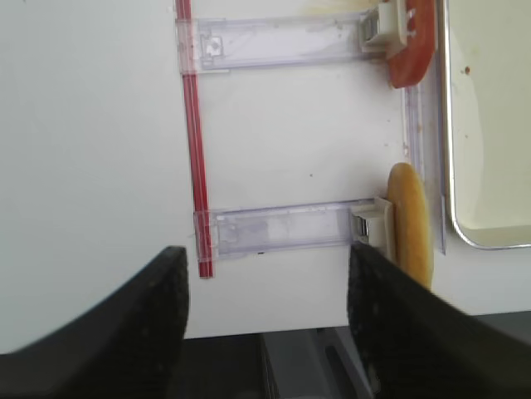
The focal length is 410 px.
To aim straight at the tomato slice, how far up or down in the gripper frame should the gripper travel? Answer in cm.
4.2 cm up
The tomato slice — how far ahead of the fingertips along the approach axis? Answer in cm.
16.7 cm
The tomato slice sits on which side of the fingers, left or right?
right
